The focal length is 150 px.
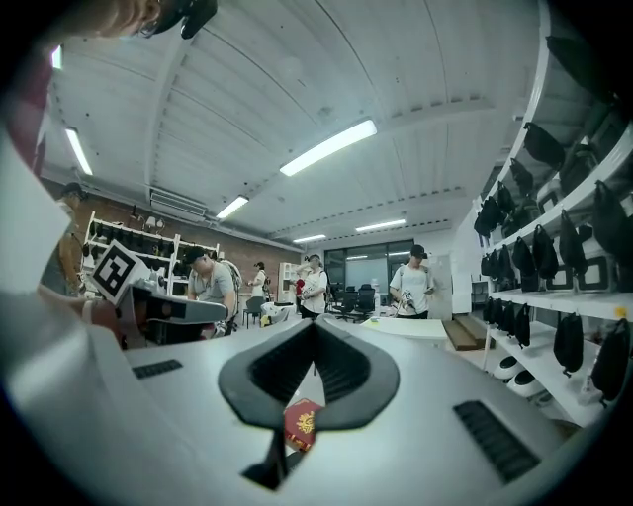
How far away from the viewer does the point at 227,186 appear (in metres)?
2.534

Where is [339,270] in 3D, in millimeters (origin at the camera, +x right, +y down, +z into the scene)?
(845, 781, 5134)

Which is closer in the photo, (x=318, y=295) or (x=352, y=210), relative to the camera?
(x=318, y=295)

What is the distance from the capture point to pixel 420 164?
1837mm

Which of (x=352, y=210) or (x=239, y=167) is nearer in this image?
(x=239, y=167)

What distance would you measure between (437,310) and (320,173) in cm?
426.0

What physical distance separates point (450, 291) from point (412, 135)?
3745 mm

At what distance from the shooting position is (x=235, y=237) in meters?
4.328

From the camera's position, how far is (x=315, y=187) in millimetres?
2662

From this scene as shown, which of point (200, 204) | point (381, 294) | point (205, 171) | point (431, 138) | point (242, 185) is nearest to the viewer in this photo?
point (431, 138)

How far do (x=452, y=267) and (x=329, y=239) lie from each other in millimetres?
3918

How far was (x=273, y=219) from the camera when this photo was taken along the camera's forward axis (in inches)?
162.00

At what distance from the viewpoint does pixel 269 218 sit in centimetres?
403.9

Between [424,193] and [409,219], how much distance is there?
1.422 metres

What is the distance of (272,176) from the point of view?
234.9 centimetres

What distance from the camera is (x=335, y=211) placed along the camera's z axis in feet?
11.750

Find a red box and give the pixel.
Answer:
[302,422]

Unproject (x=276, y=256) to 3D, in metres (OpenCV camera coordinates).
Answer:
(-1.456, 0.316, 5.441)
